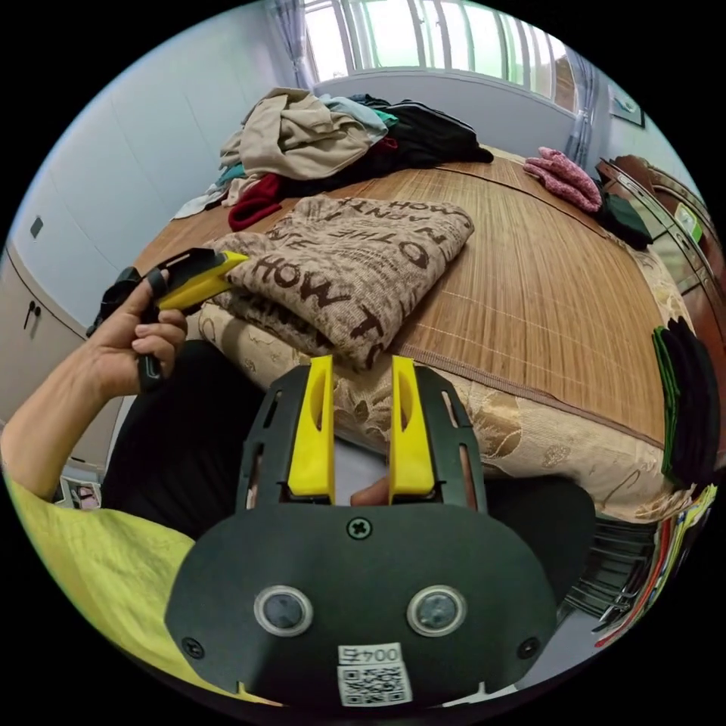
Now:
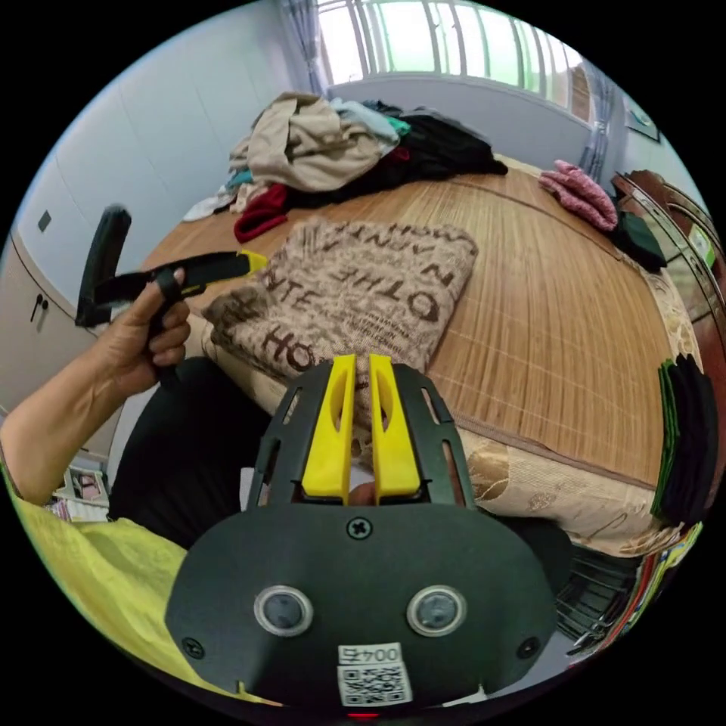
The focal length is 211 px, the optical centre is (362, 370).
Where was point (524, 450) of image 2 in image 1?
[532, 400]
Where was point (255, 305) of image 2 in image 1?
moved
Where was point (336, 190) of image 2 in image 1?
[328, 178]
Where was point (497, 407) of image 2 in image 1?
[501, 360]
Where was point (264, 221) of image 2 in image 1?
[258, 210]
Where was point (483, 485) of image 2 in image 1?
[497, 438]
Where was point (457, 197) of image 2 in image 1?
[445, 182]
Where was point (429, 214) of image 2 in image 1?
[419, 195]
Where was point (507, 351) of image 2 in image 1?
[503, 310]
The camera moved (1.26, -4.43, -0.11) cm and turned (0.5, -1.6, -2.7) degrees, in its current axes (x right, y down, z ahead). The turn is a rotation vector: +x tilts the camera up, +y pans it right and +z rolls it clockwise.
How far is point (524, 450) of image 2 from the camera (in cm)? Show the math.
In image 1: (532, 400)
Lens distortion: too large to triangulate
Depth by eye: about 18.3 cm
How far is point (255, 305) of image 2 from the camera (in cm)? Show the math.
In image 1: it moved, so can't triangulate
Depth by eye: about 24.9 cm
